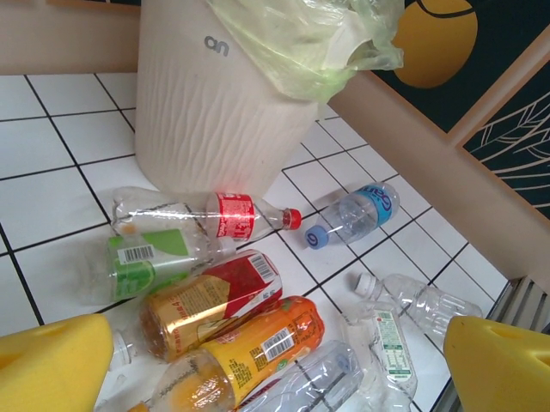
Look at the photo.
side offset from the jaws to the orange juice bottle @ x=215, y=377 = left by 52 mm
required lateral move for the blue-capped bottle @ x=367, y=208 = right
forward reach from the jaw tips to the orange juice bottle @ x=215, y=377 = 128 mm
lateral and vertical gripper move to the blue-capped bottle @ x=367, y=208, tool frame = right by 139 mm / down by 157 mm
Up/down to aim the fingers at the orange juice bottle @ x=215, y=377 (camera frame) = down
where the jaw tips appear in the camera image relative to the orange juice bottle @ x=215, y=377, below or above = above
